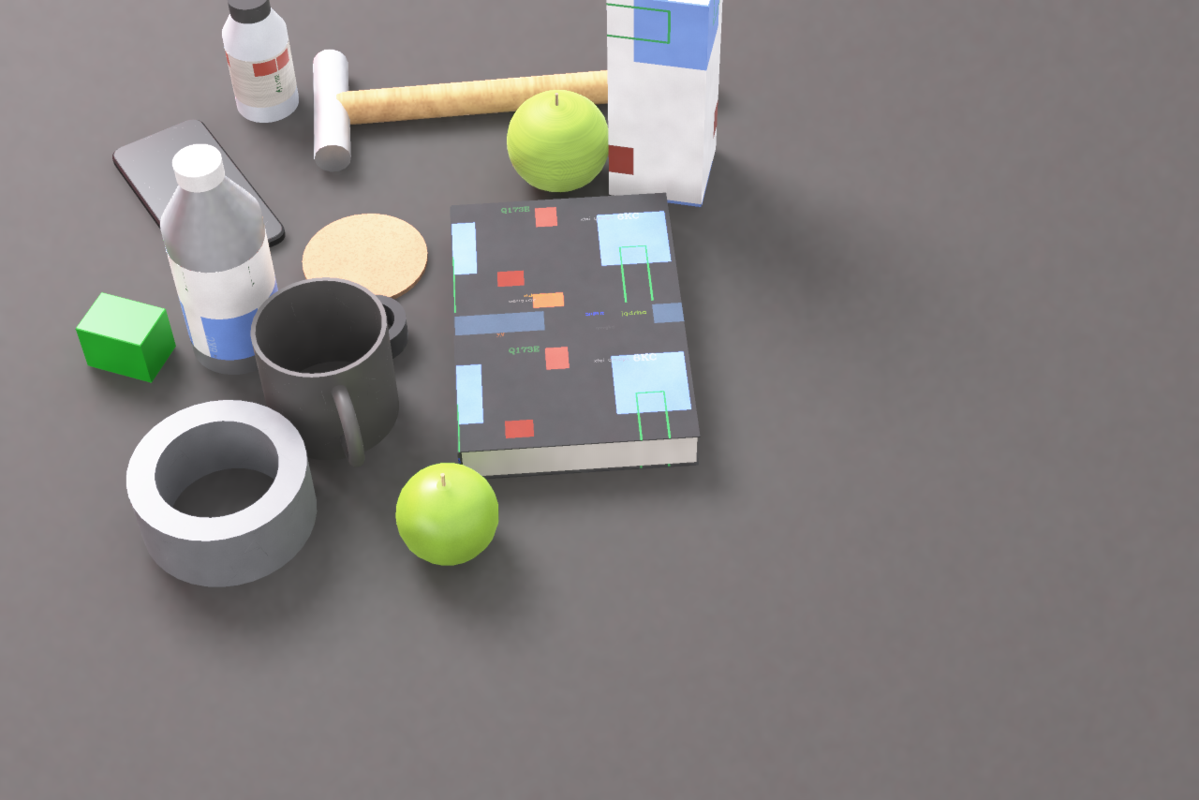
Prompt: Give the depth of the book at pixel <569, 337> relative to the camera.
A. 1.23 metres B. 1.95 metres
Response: A.

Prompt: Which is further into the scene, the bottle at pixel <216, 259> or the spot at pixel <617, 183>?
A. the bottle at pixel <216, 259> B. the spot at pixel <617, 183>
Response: B.

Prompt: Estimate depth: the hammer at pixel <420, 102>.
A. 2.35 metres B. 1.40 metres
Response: B.

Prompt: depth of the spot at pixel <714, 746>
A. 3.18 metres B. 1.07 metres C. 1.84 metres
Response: B.

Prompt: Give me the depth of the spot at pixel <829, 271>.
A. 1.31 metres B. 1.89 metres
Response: A.

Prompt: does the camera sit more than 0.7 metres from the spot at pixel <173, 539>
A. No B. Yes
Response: B.

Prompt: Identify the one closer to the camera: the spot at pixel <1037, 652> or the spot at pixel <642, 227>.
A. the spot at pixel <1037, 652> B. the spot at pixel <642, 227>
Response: A.

